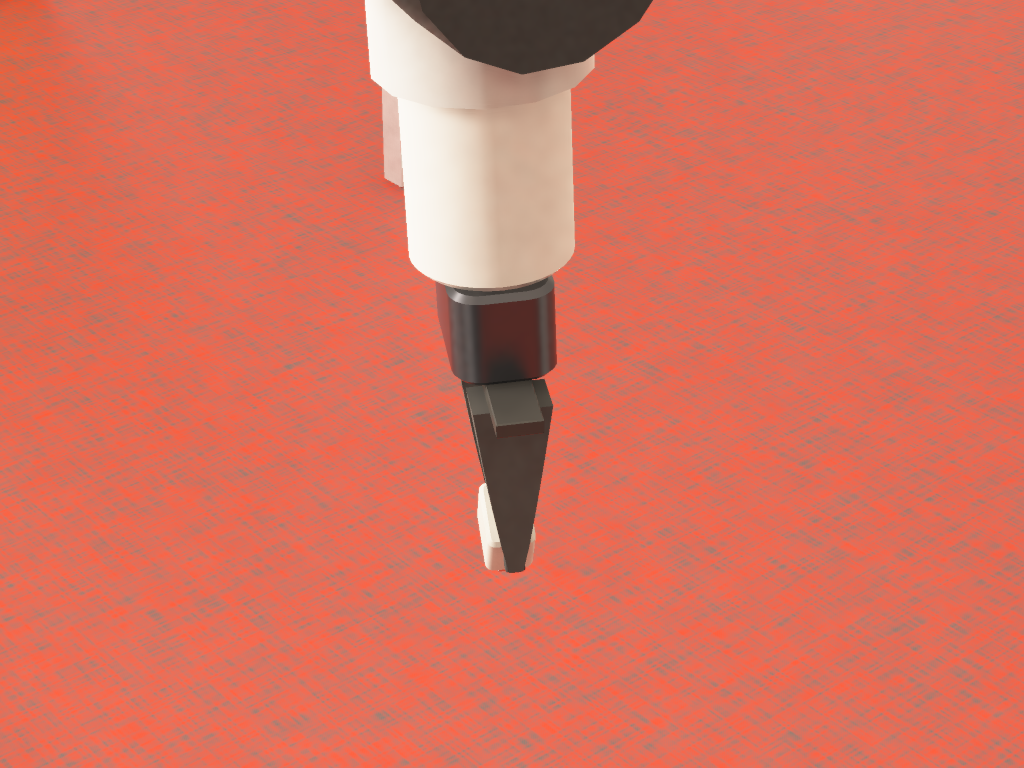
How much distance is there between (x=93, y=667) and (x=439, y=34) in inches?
65.45

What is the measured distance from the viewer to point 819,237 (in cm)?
313.0

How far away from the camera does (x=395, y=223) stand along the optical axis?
10.384ft

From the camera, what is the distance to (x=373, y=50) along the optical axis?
75.1 cm

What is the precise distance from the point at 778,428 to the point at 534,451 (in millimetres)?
1888

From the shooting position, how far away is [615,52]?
3.748 metres

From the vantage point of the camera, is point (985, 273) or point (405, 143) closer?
point (405, 143)

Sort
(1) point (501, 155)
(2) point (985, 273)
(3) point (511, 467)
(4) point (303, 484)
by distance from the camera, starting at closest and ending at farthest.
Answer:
(1) point (501, 155) → (3) point (511, 467) → (4) point (303, 484) → (2) point (985, 273)

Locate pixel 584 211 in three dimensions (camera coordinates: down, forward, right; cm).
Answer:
(-25.6, 320.2, 10.7)

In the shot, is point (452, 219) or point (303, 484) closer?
point (452, 219)

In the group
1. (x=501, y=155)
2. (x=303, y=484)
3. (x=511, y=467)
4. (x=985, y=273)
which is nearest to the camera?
(x=501, y=155)

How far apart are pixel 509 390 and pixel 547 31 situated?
149 mm

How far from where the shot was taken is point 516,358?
2.608 ft

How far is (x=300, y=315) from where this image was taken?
2921mm

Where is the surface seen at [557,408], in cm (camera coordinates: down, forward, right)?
(3.1, 271.2, 5.7)

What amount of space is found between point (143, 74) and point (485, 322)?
2978 mm

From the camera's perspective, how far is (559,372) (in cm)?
279.0

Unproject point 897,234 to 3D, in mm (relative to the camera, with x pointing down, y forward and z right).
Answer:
(-217, 3139, 560)

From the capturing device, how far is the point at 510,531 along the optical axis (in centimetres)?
83.7

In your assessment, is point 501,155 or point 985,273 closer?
point 501,155

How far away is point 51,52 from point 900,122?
1.454 meters

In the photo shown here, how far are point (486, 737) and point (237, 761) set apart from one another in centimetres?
24.8

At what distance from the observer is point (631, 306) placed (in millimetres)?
2946
